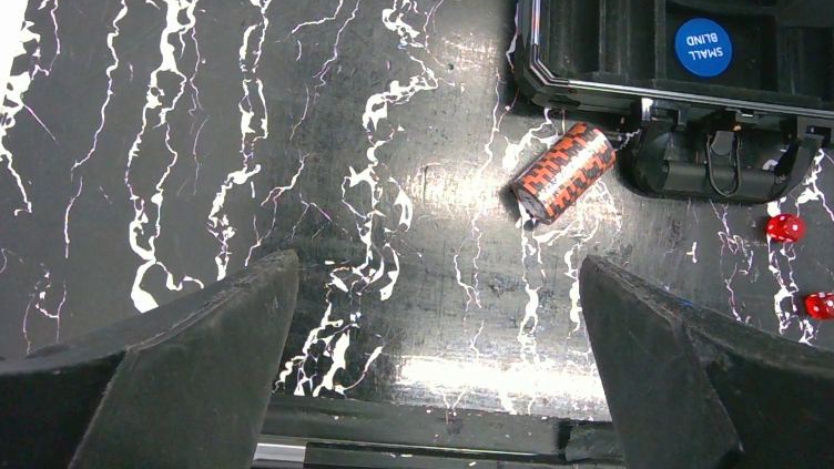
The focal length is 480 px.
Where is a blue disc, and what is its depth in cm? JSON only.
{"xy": [702, 39], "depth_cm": 37.8}
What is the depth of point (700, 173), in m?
0.353
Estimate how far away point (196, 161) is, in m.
0.332
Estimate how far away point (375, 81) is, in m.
0.354
